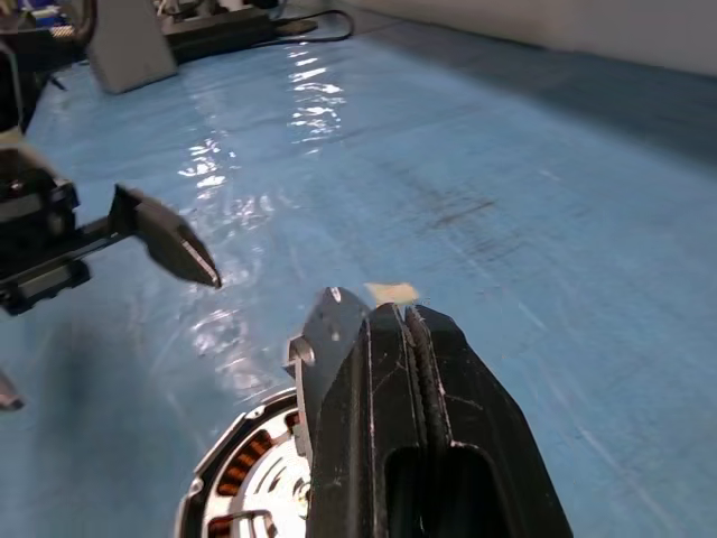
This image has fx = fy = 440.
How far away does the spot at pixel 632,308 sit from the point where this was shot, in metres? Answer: Approximately 0.240 metres
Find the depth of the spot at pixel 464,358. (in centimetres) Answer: Approximately 7.6 centimetres
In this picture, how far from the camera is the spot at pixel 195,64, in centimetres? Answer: Approximately 83.3 centimetres
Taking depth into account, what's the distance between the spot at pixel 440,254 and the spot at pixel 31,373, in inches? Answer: Approximately 10.4 inches
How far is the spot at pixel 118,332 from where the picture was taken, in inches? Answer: Approximately 10.9 inches
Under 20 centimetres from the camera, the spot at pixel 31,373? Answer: No
